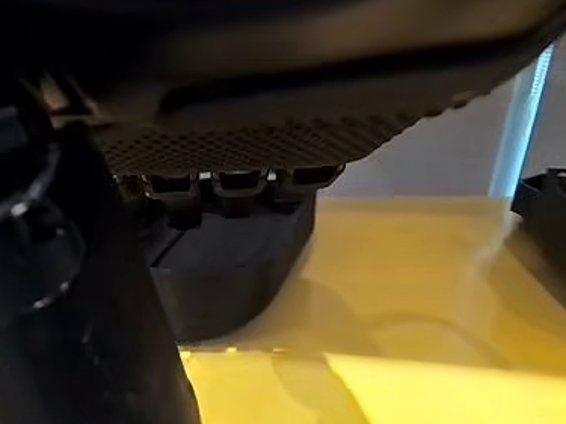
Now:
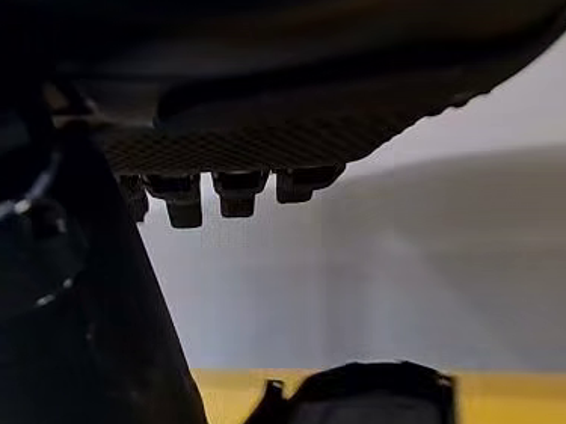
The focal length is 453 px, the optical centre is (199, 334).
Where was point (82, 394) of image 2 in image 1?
on the gripper
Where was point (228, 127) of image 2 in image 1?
on the gripper
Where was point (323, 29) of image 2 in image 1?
on the gripper
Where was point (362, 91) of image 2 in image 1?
on the gripper
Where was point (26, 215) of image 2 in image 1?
on the gripper
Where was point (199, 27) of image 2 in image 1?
on the gripper
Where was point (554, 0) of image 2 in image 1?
on the gripper
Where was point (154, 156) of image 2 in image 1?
on the gripper
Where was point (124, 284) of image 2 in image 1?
on the gripper
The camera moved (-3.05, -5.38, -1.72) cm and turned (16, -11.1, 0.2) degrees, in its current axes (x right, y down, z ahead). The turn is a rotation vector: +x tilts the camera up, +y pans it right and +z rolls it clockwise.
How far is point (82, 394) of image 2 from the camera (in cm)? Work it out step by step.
In image 1: it moves with the camera, so can't triangulate
Estimated depth ≈ 6.1 cm
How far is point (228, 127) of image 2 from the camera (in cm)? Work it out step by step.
In image 1: it moves with the camera, so can't triangulate
Estimated depth ≈ 6.3 cm
